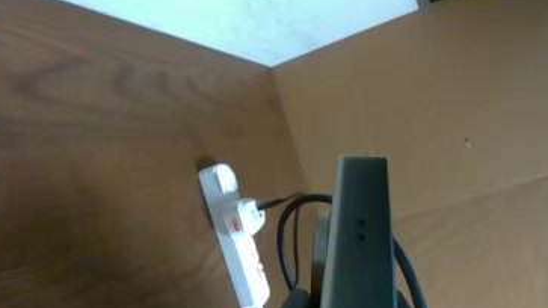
measured depth of the spot at pixel 24,293:
42.3 cm
depth to the spot at pixel 295,104:
111.0 cm
estimated 3D distance, the spot at pixel 24,293 to the spot at pixel 394,144:
76.4 cm
shallower of the spot at pixel 514,295 and the spot at pixel 71,36:
The spot at pixel 71,36
nearer to lens (the spot at pixel 535,11 / the spot at pixel 59,126):
The spot at pixel 59,126
depth at the spot at pixel 394,144:
102.3 cm
Euclidean distance the spot at pixel 514,295 to the spot at pixel 59,126:
86.9 cm
